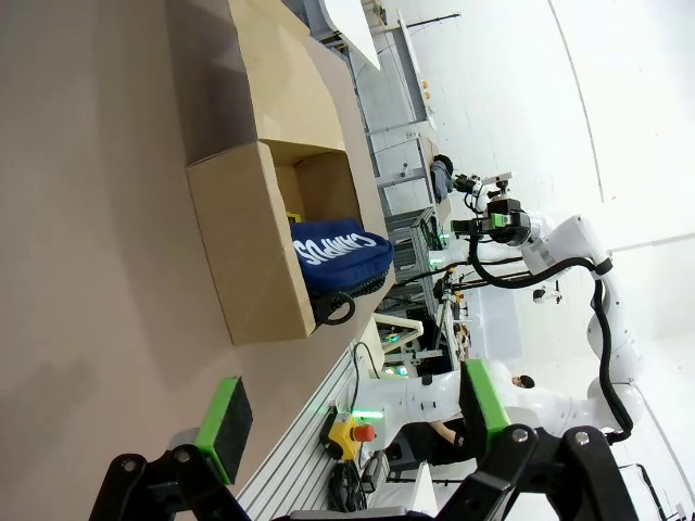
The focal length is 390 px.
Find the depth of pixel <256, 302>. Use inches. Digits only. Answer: 14
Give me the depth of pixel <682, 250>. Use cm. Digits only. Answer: 313
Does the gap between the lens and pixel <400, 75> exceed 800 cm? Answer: Nope
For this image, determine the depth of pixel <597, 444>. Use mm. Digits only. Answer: 87
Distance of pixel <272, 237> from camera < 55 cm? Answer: Yep
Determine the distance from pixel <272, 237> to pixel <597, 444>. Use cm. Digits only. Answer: 29
